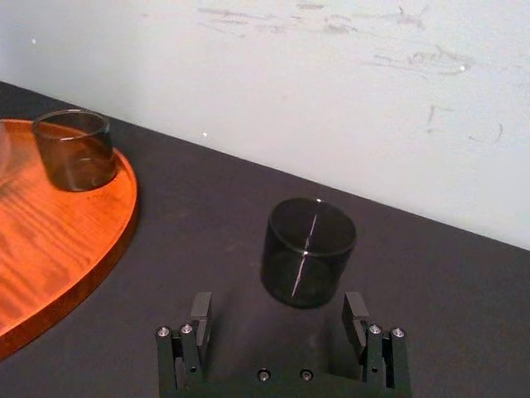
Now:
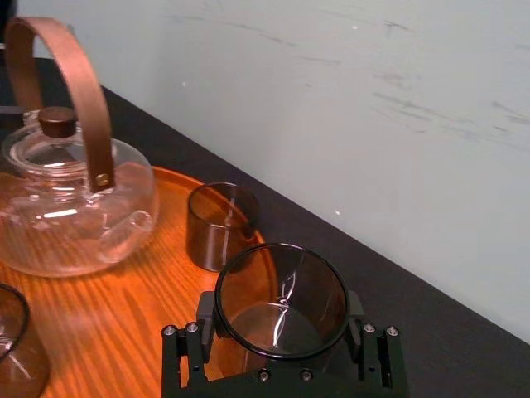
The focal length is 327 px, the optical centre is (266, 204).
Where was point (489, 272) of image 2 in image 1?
[326, 148]
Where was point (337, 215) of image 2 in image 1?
[205, 136]
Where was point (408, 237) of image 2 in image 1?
[263, 138]
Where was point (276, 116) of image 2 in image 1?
[127, 54]
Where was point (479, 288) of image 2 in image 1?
[324, 165]
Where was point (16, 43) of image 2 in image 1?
out of view
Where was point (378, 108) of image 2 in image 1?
[205, 22]
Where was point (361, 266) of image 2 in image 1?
[226, 170]
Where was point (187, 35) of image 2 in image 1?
out of view
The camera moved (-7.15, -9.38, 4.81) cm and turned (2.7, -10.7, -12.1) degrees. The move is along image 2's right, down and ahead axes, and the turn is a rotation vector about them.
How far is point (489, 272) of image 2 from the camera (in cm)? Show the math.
In image 1: (326, 148)
Lens distortion: small
Without the rotation = (326, 148) rotated by (-2.7, 10.7, 12.1) degrees = (401, 182)
Parallax in y = 182 − 272 = -90 px
Pixels from centre = 182 − 204 = -22 px
Depth = (focal length × move down − pixels from centre × move ahead) ÷ parallax = (327 × (-9.38) − (-22) × 4.81) ÷ (-90) = (-3067.26 − (-105.82)) ÷ (-90) = -2961.44 ÷ (-90) = 32.9 cm
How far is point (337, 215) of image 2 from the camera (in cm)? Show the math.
In image 1: (205, 136)
Lens distortion: small
Without the rotation = (205, 136) rotated by (-2.7, 10.7, 12.1) degrees = (280, 148)
Parallax in y = 148 − 215 = -67 px
Pixels from centre = 148 − 204 = -56 px
Depth = (focal length × move down − pixels from centre × move ahead) ÷ parallax = (327 × (-9.38) − (-56) × 4.81) ÷ (-67) = (-3067.26 − (-269.36)) ÷ (-67) = -2797.9 ÷ (-67) = 41.8 cm
